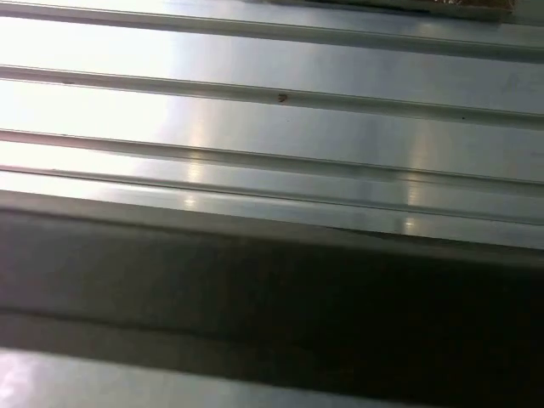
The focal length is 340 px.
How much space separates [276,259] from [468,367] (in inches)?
4.72

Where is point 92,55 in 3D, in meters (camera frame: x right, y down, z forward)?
(-0.108, -0.093, 0.201)

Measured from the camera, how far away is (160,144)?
0.677 ft

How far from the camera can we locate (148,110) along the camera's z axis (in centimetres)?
20.6

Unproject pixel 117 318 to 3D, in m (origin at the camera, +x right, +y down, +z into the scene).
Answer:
(-0.087, 0.062, 0.190)

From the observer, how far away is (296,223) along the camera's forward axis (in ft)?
0.666

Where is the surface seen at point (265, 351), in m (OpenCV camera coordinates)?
(-0.003, 0.079, 0.186)

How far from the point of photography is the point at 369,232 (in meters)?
0.199

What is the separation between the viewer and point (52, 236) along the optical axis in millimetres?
193

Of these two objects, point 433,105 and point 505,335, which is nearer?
point 505,335

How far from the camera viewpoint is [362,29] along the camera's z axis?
20.4 centimetres

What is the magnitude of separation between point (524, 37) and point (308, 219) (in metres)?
0.171

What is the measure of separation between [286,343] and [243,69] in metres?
0.164

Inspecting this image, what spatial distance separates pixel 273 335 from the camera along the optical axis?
186mm

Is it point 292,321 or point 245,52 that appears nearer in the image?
point 292,321

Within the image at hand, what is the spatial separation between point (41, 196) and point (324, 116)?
180 millimetres

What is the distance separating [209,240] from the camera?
0.625 ft

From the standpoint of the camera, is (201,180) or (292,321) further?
(201,180)

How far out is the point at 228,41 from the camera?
0.206m

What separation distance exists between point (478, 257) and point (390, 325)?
63mm

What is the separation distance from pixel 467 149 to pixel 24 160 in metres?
0.272
